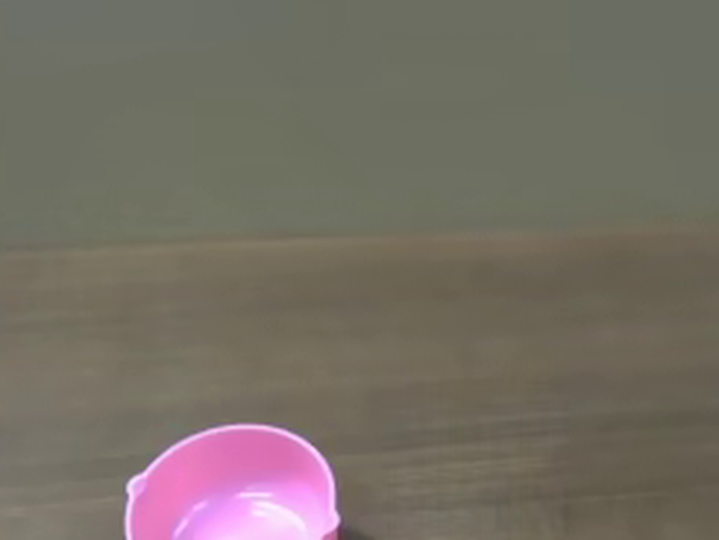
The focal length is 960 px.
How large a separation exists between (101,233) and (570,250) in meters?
0.302

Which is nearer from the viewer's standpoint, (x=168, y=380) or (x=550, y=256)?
(x=168, y=380)

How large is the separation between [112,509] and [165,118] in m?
0.285

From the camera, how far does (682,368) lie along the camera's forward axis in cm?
46.3

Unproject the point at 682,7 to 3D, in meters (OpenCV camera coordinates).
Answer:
(0.192, -0.155, 0.573)

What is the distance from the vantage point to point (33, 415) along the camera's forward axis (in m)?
0.450

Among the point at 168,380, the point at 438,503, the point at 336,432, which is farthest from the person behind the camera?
the point at 168,380

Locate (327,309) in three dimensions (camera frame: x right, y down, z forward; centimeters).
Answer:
(-1.8, 2.3, 53.4)

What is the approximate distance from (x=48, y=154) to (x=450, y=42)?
25.8cm

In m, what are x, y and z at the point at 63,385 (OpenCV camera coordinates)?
(-0.147, 0.058, 0.473)

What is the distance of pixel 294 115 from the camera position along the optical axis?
1.965 ft

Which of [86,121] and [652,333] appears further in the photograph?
[86,121]

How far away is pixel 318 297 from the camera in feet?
1.802

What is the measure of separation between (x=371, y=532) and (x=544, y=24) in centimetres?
34.3

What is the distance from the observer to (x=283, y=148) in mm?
607

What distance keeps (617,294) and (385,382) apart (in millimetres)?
158

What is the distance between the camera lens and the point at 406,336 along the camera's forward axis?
50.6 centimetres

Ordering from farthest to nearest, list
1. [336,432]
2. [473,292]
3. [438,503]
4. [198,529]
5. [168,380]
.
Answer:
1. [473,292]
2. [168,380]
3. [336,432]
4. [438,503]
5. [198,529]

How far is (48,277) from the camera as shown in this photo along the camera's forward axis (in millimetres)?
589

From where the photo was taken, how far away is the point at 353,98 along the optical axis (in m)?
0.594

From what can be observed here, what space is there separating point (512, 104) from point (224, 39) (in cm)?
17.9

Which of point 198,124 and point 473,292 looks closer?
point 473,292

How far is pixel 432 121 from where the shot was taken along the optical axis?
601 millimetres
